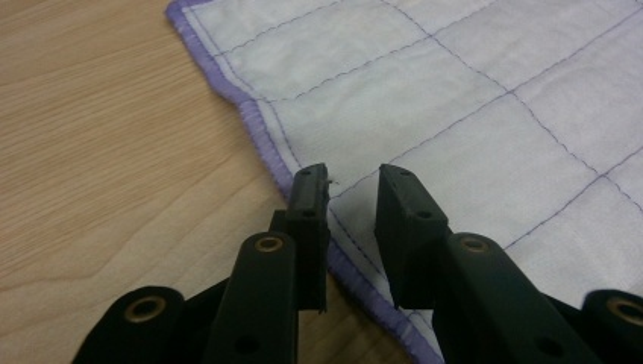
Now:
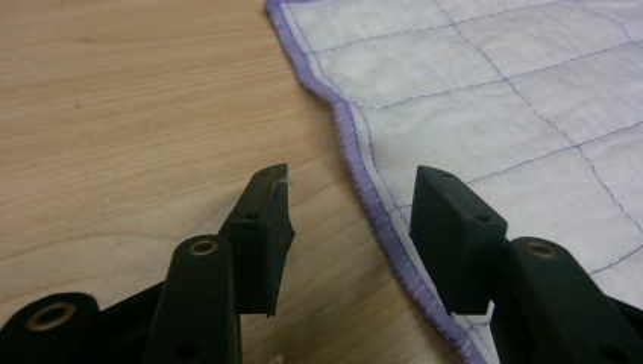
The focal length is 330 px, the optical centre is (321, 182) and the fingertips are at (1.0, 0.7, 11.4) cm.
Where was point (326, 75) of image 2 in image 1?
[238, 74]
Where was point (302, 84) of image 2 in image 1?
[212, 89]
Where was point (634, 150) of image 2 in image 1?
[572, 83]
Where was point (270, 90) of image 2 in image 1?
[175, 100]
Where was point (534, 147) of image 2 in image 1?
[465, 104]
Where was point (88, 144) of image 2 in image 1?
out of view
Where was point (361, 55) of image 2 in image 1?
[273, 45]
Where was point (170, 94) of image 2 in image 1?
[72, 126]
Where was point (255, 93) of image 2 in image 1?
[160, 107]
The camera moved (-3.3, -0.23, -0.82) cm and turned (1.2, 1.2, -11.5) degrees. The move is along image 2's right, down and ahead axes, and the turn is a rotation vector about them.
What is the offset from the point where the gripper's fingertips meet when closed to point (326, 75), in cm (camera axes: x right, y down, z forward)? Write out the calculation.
In image 1: (238, 74)
Lens distortion: small
Without the rotation = (238, 74) rotated by (-1.2, -1.2, 11.5) degrees = (254, 66)
Parallax in x = 254 - 326 = -72 px
Pixels from centre = 254 - 321 = -67 px
Depth = (focal length · move right - pixels from centre · move ahead) / parallax = (330 · (-3.3) - (-67) · (-0.82)) / (-72) = (-1089 - 54.94) / (-72) = -1143.94 / (-72) = 15.9 cm
Right of the camera = (x - centre x) · depth / focal length = (326 - 321) · 15.9 / 330 = 0.2 cm
Down from the camera = (y - centre y) · depth / focal length = (75 - 182) · 15.9 / 330 = -5.2 cm
From the fingertips = (right, down, depth) - fingertips = (0.2, -5.2, 15.9) - (1.0, 0.7, 11.4) = (-0.8, -5.9, 4.5) cm
Between the fingers? no
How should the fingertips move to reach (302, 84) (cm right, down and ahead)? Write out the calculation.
In image 1: (212, 89)
Lens distortion: small
Without the rotation = (212, 89) rotated by (-1.2, -1.2, 11.5) degrees = (225, 75)
Parallax in x = 225 - 302 = -77 px
Pixels from centre = 225 - 321 = -96 px
Depth = (focal length · move right - pixels from centre · move ahead) / parallax = (330 · (-3.3) - (-96) · (-0.82)) / (-77) = (-1089 - 78.72) / (-77) = -1167.72 / (-77) = 15.2 cm
Right of the camera = (x - centre x) · depth / focal length = (302 - 321) · 15.2 / 330 = -0.9 cm
Down from the camera = (y - centre y) · depth / focal length = (84 - 182) · 15.2 / 330 = -4.5 cm
From the fingertips = (right, down, depth) - fingertips = (-0.9, -4.5, 15.2) - (1.0, 0.7, 11.4) = (-1.9, -5.2, 3.8) cm
Between the fingers? no
